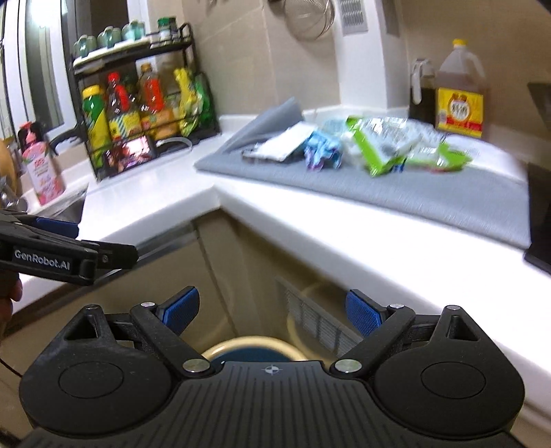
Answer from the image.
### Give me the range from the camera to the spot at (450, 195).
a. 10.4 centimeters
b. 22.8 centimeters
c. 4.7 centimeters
b.

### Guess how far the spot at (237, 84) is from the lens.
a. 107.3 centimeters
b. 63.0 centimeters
b.

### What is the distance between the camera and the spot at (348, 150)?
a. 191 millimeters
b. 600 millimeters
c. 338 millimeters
c.

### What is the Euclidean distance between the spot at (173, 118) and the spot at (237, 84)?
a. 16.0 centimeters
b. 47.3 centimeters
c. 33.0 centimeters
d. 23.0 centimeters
d.

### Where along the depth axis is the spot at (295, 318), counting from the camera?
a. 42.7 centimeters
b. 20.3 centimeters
a.

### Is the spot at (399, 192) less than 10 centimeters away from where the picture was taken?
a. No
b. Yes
a.

